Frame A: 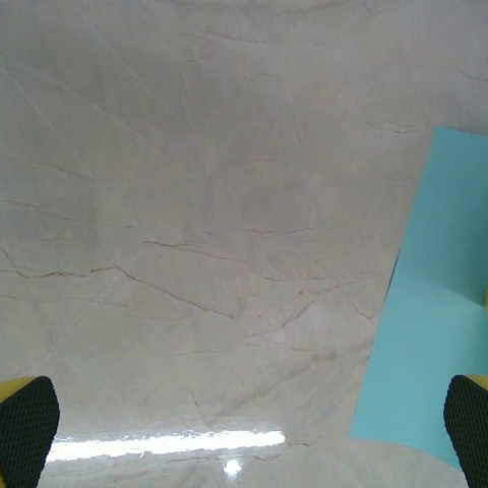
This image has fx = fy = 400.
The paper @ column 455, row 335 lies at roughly 10 inches from the camera.
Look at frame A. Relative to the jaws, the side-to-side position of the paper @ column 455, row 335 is 5 inches right.
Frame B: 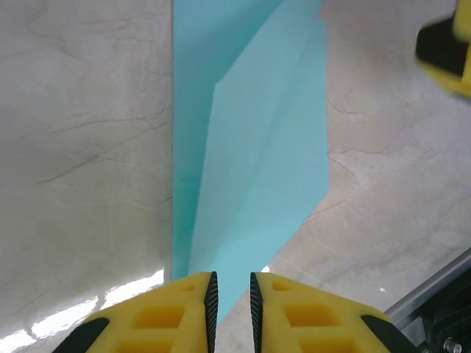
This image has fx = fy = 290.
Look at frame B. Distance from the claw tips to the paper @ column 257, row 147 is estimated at 3 inches.
